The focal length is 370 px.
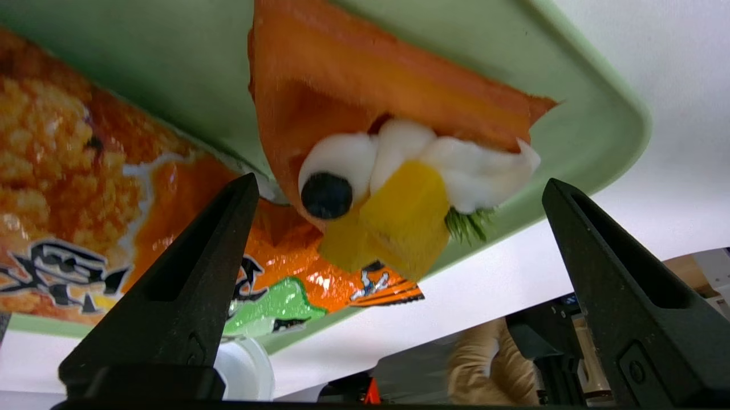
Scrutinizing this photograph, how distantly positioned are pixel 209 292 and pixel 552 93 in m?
0.123

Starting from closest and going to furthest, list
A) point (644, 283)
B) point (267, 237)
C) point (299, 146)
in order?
point (644, 283), point (299, 146), point (267, 237)

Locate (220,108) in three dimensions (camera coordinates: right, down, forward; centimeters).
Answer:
(-5.2, -3.5, 13.0)

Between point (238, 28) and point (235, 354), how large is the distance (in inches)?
10.72

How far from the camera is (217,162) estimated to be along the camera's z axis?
12.7 centimetres

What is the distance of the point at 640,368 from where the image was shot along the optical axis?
7.3 cm

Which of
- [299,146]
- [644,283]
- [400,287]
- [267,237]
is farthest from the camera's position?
[400,287]

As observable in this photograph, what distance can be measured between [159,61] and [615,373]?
0.489 ft

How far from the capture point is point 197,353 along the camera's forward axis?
0.076 meters

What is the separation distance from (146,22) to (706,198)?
244mm

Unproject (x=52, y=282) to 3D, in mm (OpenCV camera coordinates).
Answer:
(-88, 21, 101)

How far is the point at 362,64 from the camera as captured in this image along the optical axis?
92mm

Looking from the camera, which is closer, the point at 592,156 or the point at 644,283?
the point at 644,283

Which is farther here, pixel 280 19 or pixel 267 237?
pixel 267 237

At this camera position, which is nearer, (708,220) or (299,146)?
(299,146)

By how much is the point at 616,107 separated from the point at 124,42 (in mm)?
163

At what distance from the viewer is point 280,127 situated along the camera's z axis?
10.0cm

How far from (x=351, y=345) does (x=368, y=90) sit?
1.117ft

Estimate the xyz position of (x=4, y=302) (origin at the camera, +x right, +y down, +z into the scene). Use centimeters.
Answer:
(-10.7, 2.8, 10.8)

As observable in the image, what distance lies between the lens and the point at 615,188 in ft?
0.561

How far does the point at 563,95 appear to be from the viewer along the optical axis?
0.417 ft

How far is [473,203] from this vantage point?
0.099 meters

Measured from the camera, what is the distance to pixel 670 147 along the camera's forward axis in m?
0.149
